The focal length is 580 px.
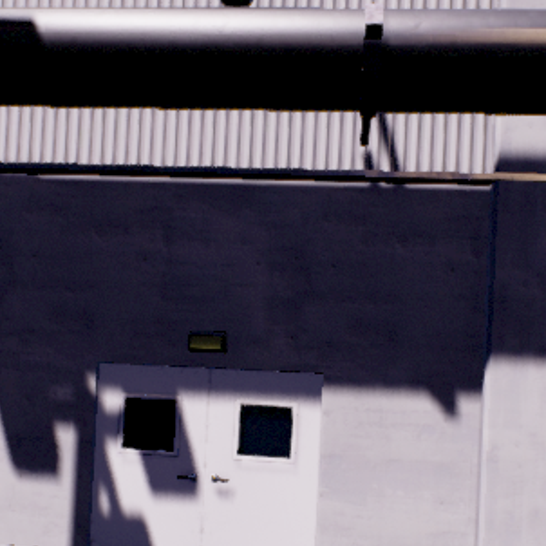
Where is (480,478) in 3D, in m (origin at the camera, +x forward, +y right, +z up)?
(6.77, 2.57, -2.55)

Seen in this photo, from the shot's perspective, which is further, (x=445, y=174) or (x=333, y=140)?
(x=333, y=140)

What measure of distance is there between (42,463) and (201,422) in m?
2.20

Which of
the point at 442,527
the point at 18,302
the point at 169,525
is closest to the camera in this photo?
the point at 442,527

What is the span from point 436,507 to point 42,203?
654cm

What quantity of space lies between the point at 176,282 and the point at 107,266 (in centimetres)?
96

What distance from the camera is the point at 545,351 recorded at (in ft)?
22.5

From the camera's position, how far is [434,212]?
751 cm

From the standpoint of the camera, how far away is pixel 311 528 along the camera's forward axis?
708 centimetres

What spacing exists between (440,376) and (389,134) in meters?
3.19

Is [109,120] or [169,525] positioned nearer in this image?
[169,525]

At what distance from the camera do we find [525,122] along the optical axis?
7.36 metres

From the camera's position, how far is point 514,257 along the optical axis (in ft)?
23.3

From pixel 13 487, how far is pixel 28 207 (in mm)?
3761

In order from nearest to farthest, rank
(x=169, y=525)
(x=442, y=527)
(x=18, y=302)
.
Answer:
(x=442, y=527), (x=169, y=525), (x=18, y=302)

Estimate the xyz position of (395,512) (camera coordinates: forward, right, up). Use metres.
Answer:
(6.92, 1.56, -3.06)

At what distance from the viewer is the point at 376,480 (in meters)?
7.02

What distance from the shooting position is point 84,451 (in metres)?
7.50

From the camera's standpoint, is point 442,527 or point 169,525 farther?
point 169,525

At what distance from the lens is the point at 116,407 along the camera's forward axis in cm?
763

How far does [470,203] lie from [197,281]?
3.65 metres

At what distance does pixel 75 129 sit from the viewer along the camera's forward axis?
27.1 ft

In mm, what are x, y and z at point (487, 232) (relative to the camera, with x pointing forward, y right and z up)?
(7394, 2739, 473)
